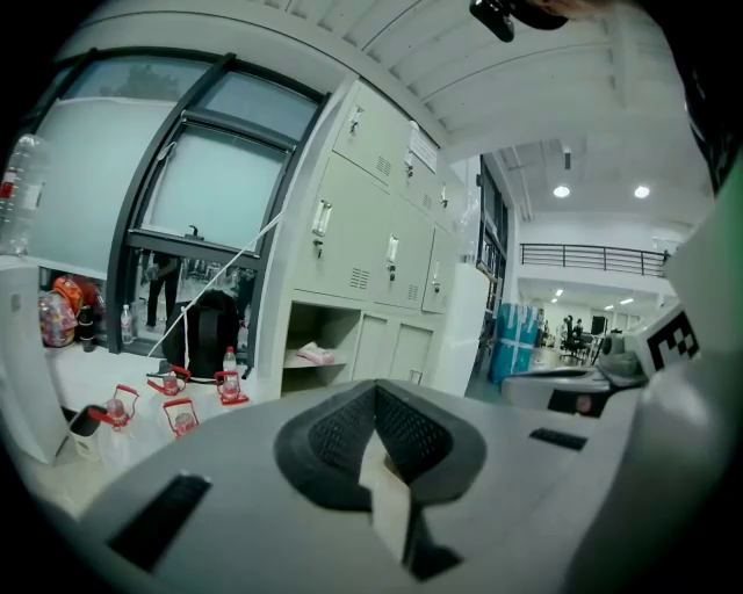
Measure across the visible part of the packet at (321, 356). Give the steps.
True span ~ 12.9 cm
Endpoints: (301, 347), (334, 362)
Apparent span = sqrt((334 - 301)**2 + (362 - 347)**2) = 36 px
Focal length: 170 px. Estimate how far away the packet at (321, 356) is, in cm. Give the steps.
Distance = focal length * true span / apparent span = 170 * 12.9 / 36 = 60.9 cm
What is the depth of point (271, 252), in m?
0.935
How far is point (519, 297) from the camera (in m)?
4.769
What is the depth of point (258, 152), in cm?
85.4
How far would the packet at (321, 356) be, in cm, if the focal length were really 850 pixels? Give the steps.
Distance = focal length * true span / apparent span = 850 * 12.9 / 36 = 304.6 cm
